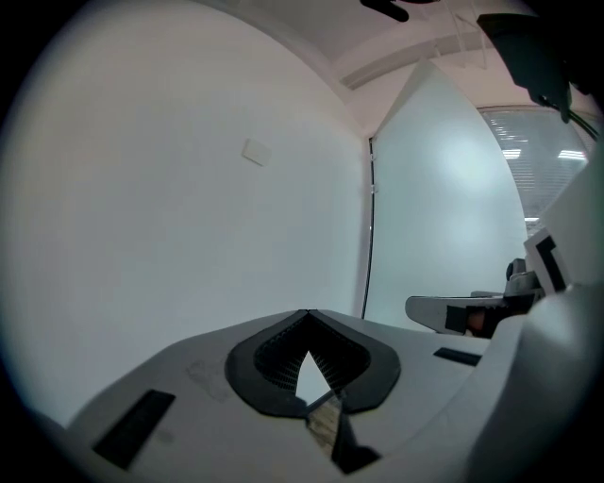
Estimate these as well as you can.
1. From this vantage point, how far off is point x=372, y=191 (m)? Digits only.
1.029
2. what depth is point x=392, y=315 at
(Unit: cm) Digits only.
76.1
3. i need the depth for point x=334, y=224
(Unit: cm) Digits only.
79.4
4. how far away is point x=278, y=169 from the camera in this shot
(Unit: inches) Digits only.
21.5
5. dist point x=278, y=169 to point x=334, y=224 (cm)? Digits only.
42.1
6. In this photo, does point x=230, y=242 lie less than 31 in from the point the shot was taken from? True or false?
true
